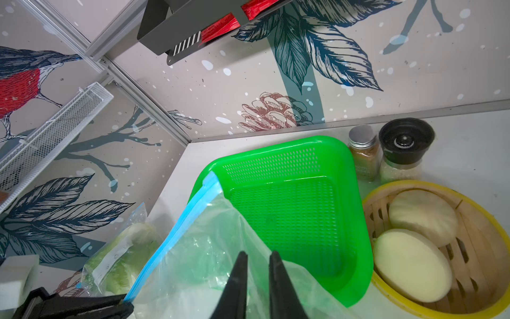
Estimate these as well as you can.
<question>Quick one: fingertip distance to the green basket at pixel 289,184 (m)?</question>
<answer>about 0.365 meters</answer>
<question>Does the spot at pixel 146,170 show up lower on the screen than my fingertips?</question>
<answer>no</answer>
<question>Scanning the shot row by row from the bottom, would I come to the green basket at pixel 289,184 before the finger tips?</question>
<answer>no</answer>
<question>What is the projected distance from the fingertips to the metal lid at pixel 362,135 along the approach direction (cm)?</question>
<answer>about 22.9 centimeters</answer>
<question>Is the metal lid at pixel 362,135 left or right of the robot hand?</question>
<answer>right</answer>
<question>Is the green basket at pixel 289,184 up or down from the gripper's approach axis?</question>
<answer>down</answer>
